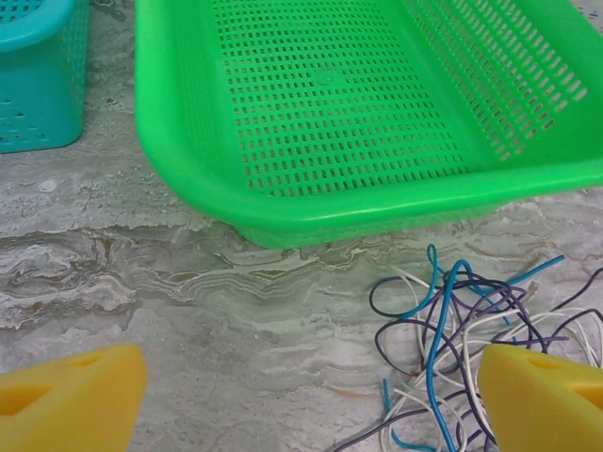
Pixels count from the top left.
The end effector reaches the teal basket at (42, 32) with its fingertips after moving 12.0 cm left, 8.0 cm up and 11.5 cm forward.
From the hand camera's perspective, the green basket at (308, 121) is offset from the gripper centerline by 2.1 cm up.
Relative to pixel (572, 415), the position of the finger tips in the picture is higher.
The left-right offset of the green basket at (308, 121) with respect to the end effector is 0.2 cm left.
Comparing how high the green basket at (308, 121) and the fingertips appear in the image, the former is higher.
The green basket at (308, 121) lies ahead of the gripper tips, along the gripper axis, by 22.6 cm.
